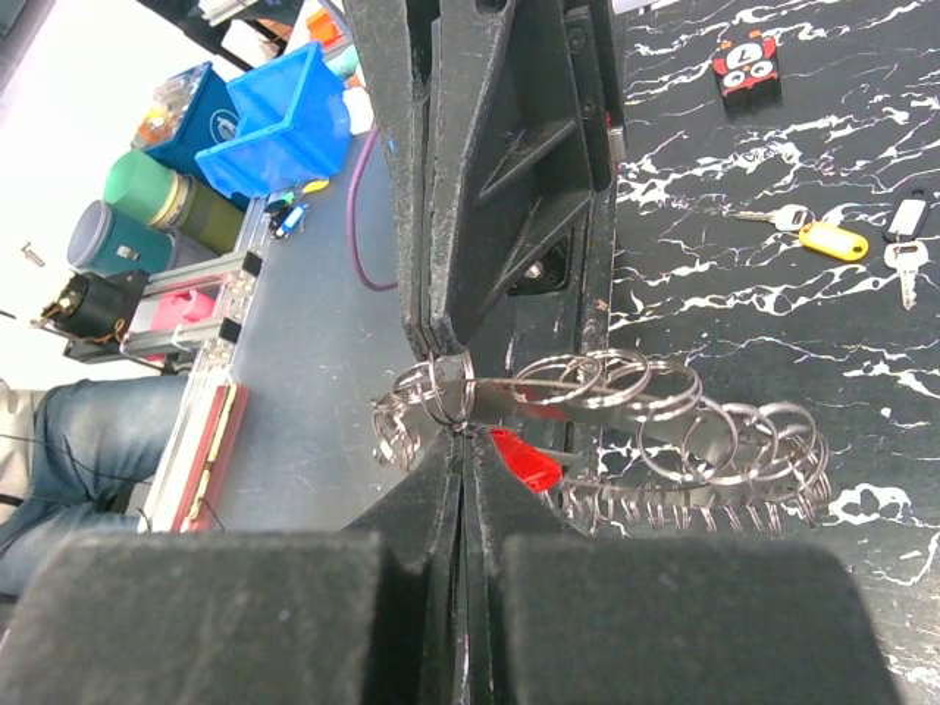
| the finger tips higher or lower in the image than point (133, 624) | higher |
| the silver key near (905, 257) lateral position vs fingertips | right: 12 inches |
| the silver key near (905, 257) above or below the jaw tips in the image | above |
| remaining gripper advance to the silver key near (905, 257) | 9 inches |
